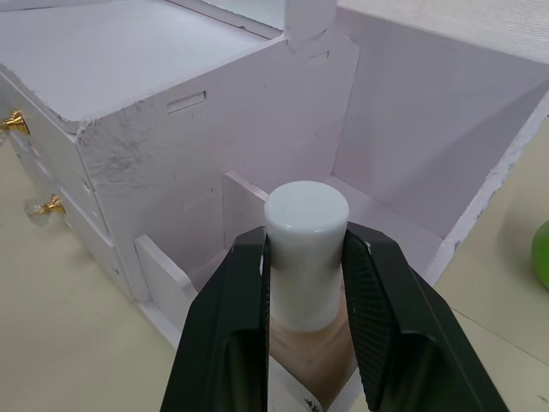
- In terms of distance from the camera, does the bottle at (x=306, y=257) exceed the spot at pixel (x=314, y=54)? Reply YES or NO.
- NO.
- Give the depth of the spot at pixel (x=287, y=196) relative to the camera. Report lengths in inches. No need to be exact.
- I'd estimate 4 inches.
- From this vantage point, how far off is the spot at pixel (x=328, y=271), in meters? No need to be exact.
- 0.10 meters.
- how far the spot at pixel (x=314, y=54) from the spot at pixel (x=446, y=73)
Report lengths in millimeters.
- roughly 74 millimeters
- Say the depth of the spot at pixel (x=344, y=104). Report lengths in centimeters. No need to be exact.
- Around 23 centimeters.
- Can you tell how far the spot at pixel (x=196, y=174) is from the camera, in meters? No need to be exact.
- About 0.16 meters.
